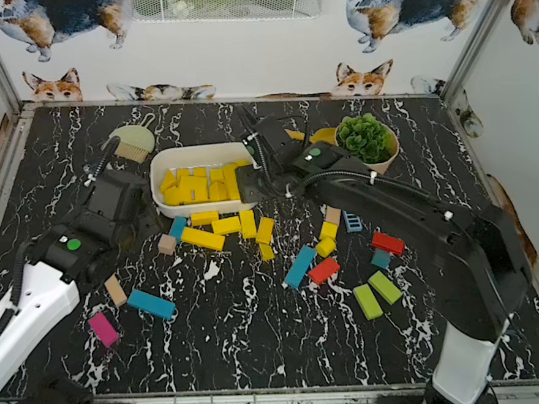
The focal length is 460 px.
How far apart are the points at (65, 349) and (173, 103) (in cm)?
66.4
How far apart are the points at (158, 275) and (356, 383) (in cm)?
41.0
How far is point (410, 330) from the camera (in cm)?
85.6
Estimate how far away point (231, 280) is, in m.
0.922
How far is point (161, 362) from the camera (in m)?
0.822
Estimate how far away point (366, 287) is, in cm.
89.4
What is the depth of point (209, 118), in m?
1.212
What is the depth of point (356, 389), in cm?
80.9
